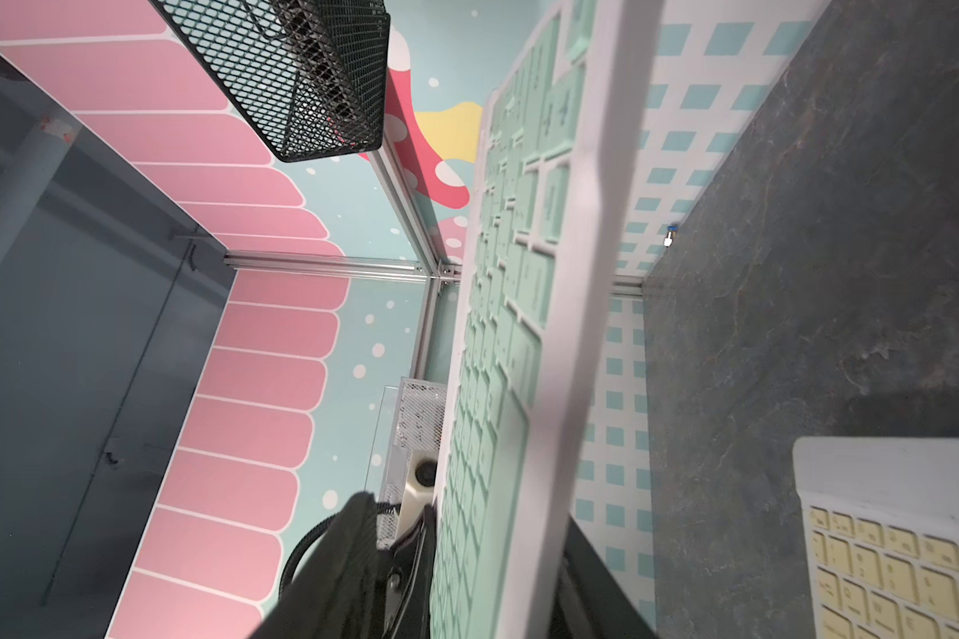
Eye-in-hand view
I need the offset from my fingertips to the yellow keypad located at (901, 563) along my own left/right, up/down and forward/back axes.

Right 19.7 centimetres, then down 8.7 centimetres, then forward 4.4 centimetres

